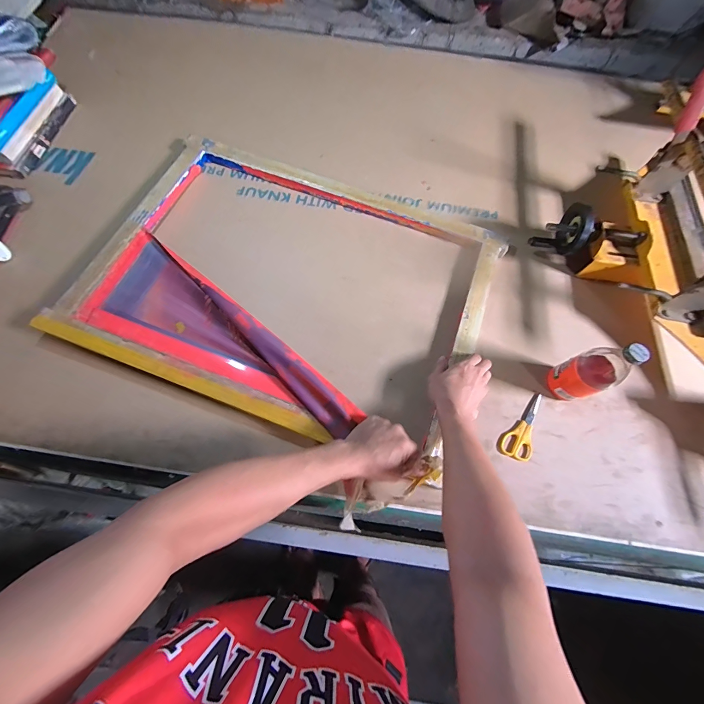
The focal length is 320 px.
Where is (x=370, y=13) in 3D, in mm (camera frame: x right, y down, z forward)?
(80, -1490, 1425)

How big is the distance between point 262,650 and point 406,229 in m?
0.71

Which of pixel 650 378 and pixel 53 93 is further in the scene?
pixel 53 93

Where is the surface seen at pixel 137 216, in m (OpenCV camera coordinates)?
(-0.443, -0.280, 0.669)

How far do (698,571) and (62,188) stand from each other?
1444mm

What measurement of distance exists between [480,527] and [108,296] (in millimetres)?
705

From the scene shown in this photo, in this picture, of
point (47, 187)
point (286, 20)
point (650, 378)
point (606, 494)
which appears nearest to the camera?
point (606, 494)

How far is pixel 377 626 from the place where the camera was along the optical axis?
0.61 meters

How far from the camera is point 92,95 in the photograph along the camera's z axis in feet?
2.97

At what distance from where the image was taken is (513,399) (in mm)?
585

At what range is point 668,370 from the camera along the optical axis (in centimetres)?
60.9

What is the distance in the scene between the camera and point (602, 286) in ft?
2.25

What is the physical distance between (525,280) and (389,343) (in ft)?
1.08

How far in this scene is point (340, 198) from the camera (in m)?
0.72

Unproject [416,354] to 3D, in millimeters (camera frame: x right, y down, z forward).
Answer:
(123, 4, 614)

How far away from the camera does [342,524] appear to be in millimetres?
495

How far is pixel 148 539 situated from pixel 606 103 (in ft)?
4.53

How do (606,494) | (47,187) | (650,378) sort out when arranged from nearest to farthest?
(606,494), (650,378), (47,187)

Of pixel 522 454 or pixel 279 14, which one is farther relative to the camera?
pixel 279 14

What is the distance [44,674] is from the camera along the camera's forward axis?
19.6 centimetres

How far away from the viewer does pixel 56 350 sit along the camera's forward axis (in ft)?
2.02

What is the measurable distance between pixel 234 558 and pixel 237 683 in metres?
1.21

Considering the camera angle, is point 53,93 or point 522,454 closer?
point 522,454
